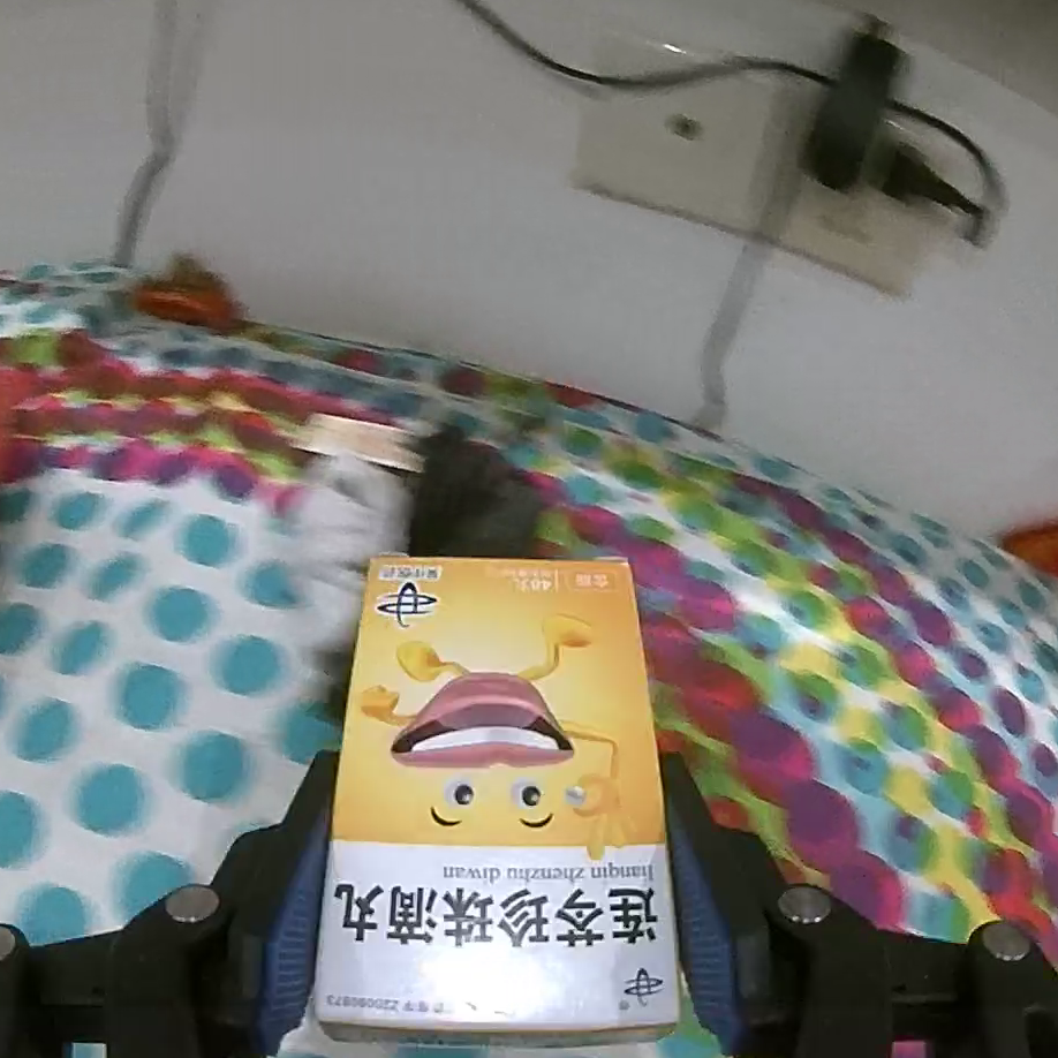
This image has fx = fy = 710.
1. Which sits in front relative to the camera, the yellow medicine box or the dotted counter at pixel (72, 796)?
the yellow medicine box
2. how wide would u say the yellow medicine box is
around 0.050 m
